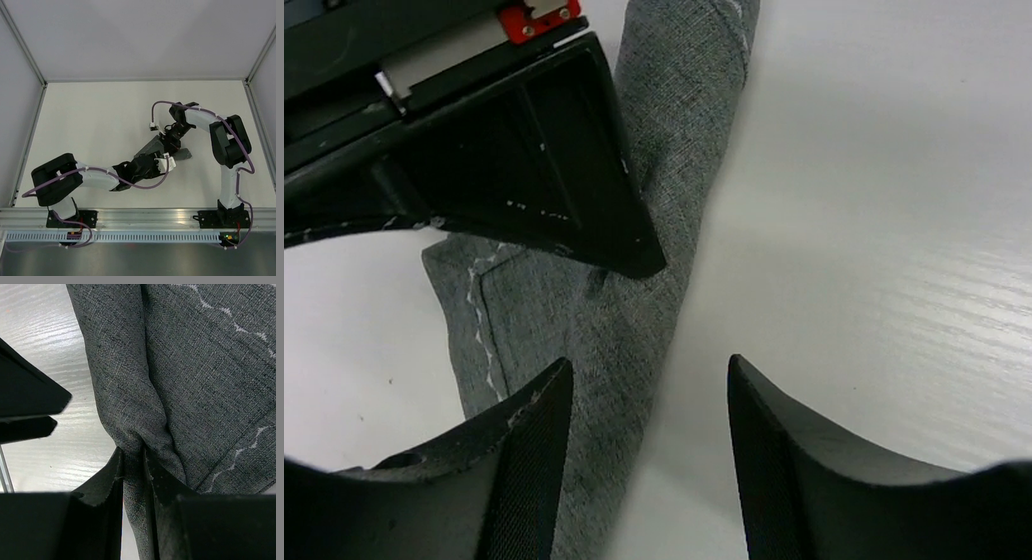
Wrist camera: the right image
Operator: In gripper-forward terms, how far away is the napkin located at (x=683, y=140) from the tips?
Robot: I'd say 8.1cm.
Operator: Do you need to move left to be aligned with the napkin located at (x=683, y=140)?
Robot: no
